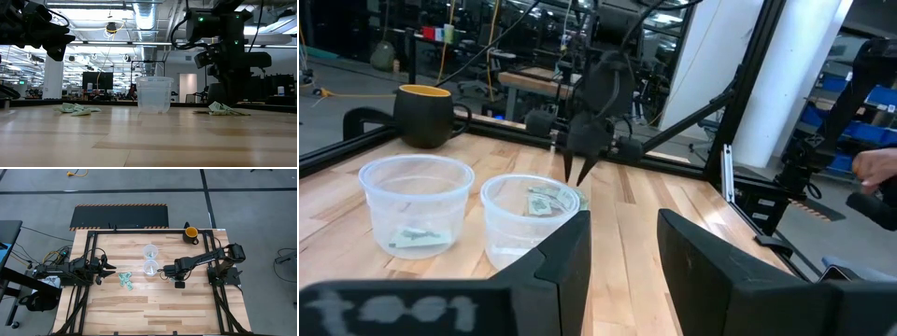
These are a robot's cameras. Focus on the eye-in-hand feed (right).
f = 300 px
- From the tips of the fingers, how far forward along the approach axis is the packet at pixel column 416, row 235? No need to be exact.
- ~0.16 m
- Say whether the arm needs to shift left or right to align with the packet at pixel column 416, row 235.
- left
